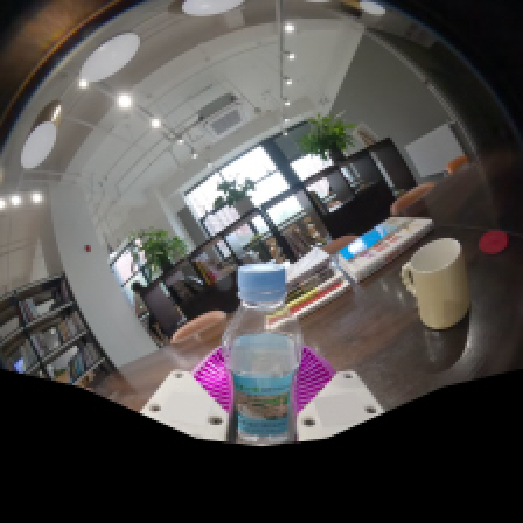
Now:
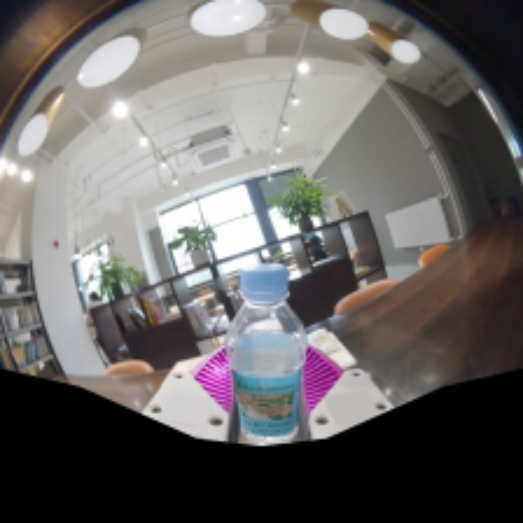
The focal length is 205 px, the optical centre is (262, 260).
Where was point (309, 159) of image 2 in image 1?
[317, 109]
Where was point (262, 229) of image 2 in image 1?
[288, 182]
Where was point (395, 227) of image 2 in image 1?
[417, 158]
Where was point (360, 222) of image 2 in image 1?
[385, 150]
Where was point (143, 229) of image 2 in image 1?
[172, 213]
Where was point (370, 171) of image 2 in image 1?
[379, 109]
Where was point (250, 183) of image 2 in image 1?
[267, 143]
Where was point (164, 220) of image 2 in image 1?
[191, 199]
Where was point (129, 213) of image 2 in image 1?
[154, 201]
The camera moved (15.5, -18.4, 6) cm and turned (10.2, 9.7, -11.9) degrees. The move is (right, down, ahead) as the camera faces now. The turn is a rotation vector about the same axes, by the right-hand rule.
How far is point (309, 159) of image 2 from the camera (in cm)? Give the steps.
Same point in image 1: (317, 109)
Lens distortion: too large to triangulate
Estimated depth ~ 562.8 cm
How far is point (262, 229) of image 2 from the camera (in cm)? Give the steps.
Same point in image 1: (288, 182)
Lens distortion: small
Corrected for the turn = (288, 182) rotated by (-10.2, -9.7, 11.9) degrees = (264, 225)
Parallax in y = 225 - 229 = -4 px, too small to triangulate
Estimated depth ~ 608.3 cm
